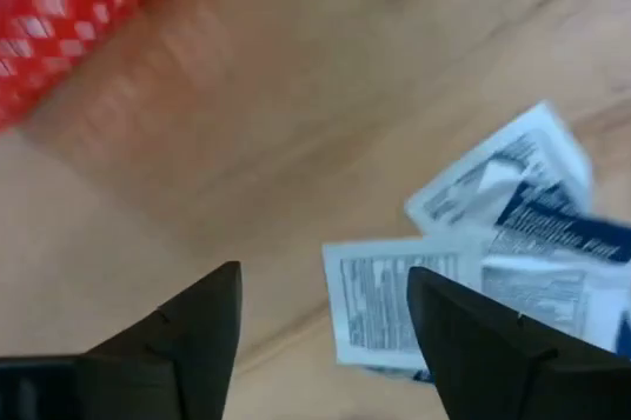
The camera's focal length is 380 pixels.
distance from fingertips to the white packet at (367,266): 2.4 cm
